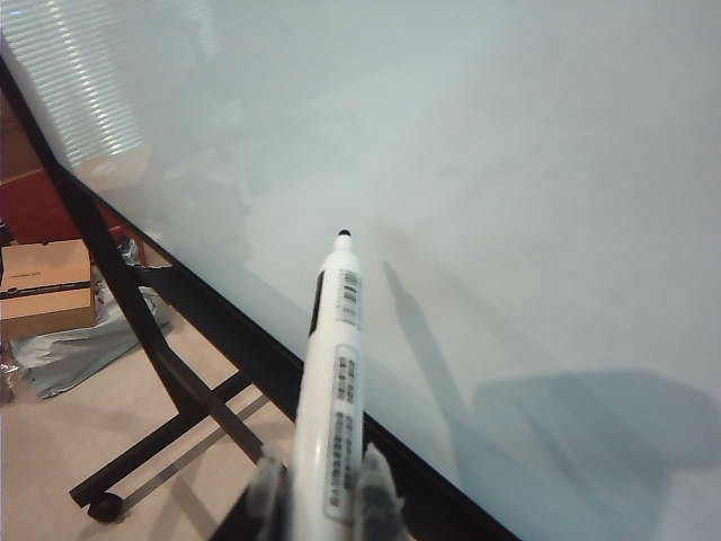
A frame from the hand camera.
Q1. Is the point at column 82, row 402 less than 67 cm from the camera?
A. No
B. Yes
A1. A

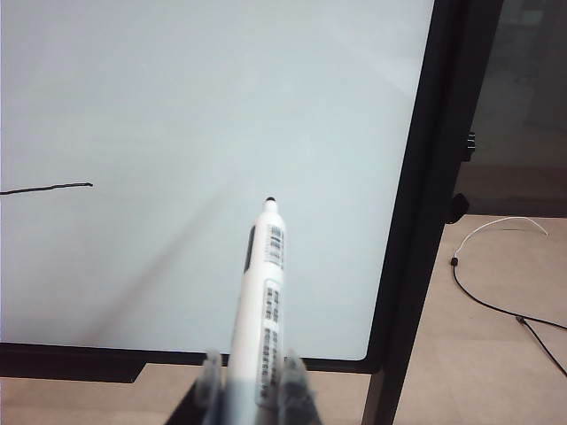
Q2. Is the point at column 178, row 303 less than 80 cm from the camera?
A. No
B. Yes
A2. B

